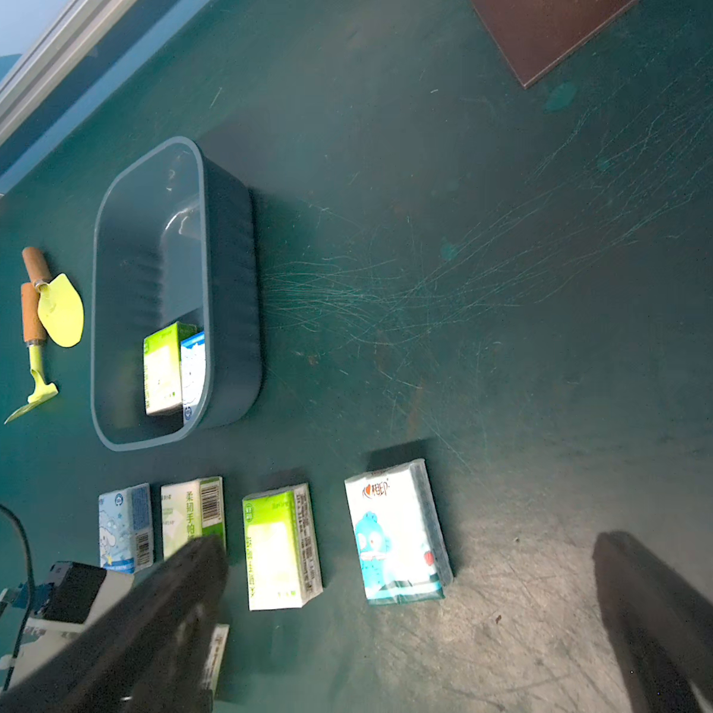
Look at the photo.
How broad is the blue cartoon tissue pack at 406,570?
5.6 cm.
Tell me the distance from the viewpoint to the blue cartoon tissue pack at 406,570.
24.9 cm.
